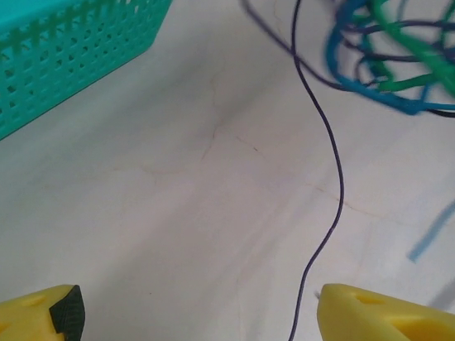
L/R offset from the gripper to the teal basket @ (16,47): Left by 85mm
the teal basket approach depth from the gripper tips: 93mm
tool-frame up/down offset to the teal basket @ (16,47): Up by 62mm
